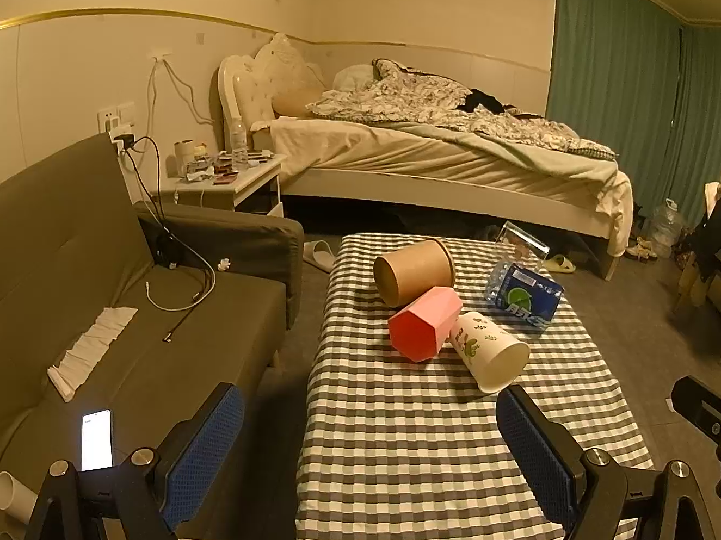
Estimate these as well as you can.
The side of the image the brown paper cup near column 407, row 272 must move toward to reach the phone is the left.
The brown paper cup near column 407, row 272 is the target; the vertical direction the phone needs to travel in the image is up.
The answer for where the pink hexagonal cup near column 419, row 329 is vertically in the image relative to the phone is up.
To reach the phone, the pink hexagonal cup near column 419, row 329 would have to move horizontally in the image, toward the left.
